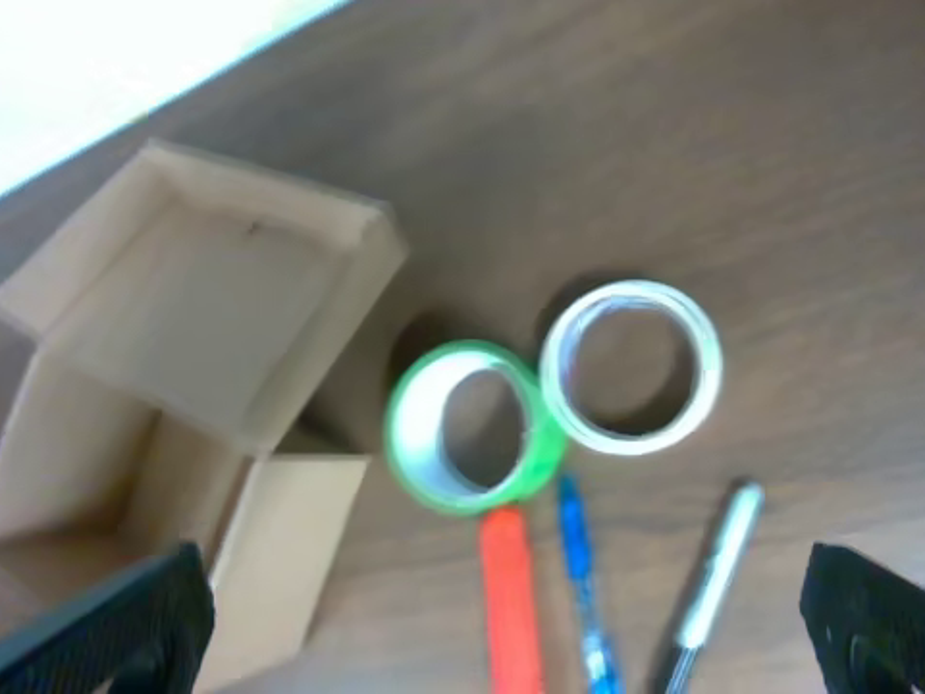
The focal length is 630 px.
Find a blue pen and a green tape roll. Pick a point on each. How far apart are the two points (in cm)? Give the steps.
Blue pen: at (577, 542), depth ~ 34.2 cm
Green tape roll: at (448, 492), depth ~ 34.6 cm
Offset in the image plane ~ 7.6 cm
Depth offset = 34.6 - 34.2 = 0.4 cm
Total distance = sqrt(offset in the image plane**2 + depth offset**2) = sqrt(7.6**2 + 0.4**2) = 7.6 cm
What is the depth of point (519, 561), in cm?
35.4
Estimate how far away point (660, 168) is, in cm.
36.8
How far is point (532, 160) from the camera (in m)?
0.40
